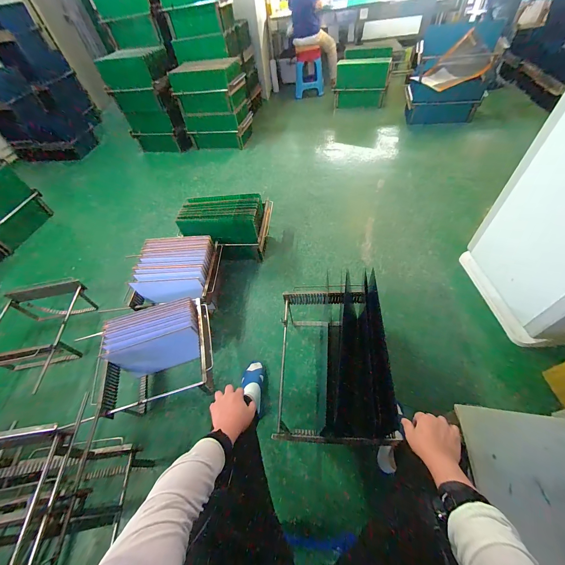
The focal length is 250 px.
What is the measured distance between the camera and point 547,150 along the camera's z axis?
104.6 cm

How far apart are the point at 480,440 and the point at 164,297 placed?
1505 mm

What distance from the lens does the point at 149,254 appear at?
148.5cm

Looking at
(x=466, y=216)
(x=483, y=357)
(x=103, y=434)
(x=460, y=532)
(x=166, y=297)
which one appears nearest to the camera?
(x=460, y=532)

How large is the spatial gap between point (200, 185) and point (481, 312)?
2596mm

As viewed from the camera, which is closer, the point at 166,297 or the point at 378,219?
the point at 166,297

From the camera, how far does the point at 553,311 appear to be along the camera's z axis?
3.647ft

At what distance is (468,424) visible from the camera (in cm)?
58.5

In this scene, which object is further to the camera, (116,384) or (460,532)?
(116,384)

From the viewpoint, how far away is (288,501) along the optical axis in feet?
3.093

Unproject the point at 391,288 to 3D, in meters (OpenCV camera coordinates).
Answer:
(0.677, 0.037, 1.570)

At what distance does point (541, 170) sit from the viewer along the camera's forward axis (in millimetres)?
1093

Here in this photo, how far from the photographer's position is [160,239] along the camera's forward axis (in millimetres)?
1543

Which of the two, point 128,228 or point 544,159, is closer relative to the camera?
point 544,159

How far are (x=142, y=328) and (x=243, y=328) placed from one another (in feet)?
1.645

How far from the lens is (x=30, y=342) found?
163.9cm

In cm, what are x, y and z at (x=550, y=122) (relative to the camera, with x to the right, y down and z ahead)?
(107.9, -64.5, 101.2)

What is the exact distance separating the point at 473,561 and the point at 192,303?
1.169 m

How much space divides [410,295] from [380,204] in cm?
93.8

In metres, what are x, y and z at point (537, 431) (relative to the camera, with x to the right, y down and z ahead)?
(0.583, 0.341, 0.576)

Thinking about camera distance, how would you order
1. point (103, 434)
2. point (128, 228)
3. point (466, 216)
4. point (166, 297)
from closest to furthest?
point (103, 434) < point (166, 297) < point (466, 216) < point (128, 228)

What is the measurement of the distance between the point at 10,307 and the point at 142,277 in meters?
0.908

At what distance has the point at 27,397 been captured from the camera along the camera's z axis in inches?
54.99
